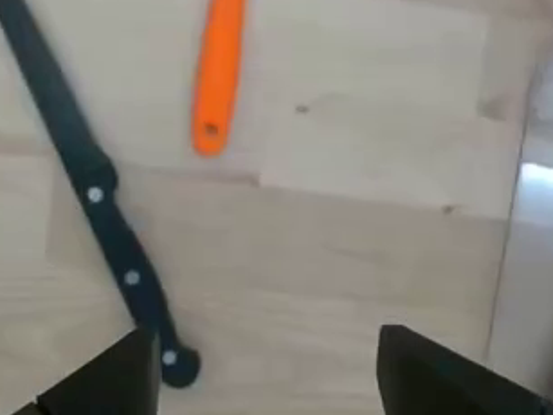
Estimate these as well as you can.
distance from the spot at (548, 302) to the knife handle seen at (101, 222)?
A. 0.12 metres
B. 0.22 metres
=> B
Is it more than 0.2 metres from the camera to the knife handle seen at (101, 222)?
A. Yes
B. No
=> A
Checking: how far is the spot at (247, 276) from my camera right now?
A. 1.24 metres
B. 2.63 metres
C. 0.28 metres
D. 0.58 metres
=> C
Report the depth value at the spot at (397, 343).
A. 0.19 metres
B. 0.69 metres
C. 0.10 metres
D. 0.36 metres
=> C
